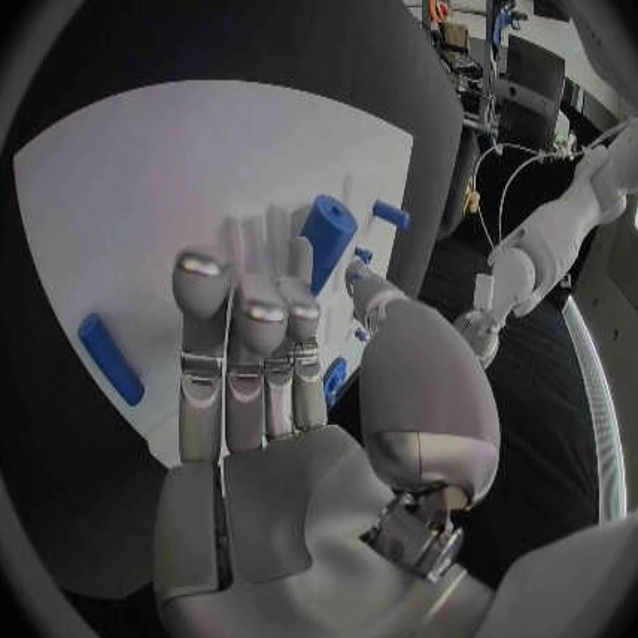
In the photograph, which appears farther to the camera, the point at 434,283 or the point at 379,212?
the point at 434,283

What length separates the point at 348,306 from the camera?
10.44 inches

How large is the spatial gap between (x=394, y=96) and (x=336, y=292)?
0.656 feet

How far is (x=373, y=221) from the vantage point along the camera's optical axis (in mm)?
222

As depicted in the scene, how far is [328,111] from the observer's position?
11.7cm

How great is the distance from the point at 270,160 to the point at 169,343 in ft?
0.377

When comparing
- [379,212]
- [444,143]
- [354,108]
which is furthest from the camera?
[444,143]

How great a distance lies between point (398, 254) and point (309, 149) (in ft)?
0.916

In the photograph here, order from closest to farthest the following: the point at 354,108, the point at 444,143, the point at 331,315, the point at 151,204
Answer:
the point at 151,204 < the point at 354,108 < the point at 331,315 < the point at 444,143

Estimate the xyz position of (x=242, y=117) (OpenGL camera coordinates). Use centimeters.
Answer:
(-4.3, 8.9, -8.4)

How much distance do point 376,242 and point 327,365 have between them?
0.161 m

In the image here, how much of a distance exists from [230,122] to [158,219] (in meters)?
0.056

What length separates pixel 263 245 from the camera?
0.133m

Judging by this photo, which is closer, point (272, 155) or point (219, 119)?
point (219, 119)

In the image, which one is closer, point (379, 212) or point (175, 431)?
point (175, 431)

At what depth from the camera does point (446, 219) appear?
1155mm

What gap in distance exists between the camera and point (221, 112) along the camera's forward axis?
7.6cm

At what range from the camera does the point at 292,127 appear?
0.107 m

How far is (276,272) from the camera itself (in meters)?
0.152

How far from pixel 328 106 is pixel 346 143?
0.108 ft

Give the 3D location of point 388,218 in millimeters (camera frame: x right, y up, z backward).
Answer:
(75, 87, -198)

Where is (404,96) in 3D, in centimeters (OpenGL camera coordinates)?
(10.4, 21.8, -17.1)

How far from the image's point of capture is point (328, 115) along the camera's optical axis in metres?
0.119
